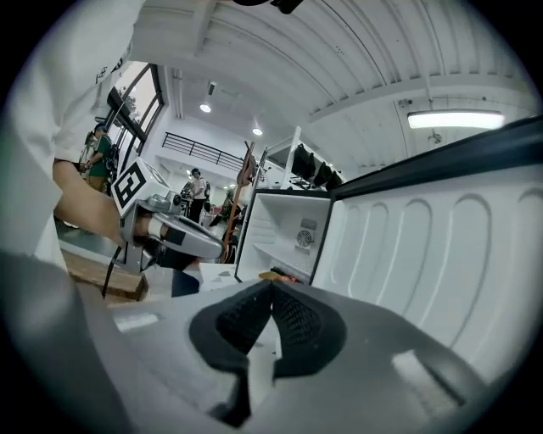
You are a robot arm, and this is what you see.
Q1. Need depth of pixel [247, 293] from the camera. (Unit: metres) A rough figure will do.
A1. 0.08 m

Q2. Need depth of pixel [201, 306] from the camera. (Unit: metres) A rough figure will do.
A2. 0.06 m

Q3. Need depth of pixel [178, 203] from the camera. (Unit: metres) A rough figure will do.
A3. 0.19 m

Q4. Need depth of pixel [334, 141] from the camera. (Unit: metres) A rough figure will do.
A4. 2.28 m

